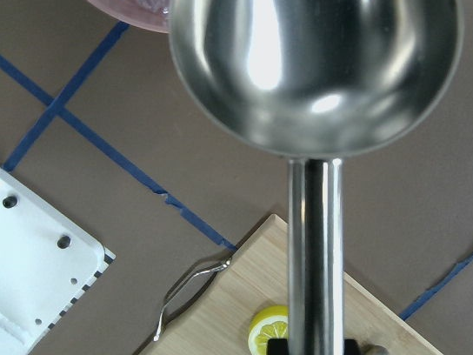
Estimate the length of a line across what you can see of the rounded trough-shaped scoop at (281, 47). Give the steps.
True span ~ 10.4 cm
Opposite edges: (171, 47), (459, 47)
Apparent span = 459 - 171 = 288 px
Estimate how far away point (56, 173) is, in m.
0.375
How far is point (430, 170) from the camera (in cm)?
38.6
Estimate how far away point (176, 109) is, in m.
0.366
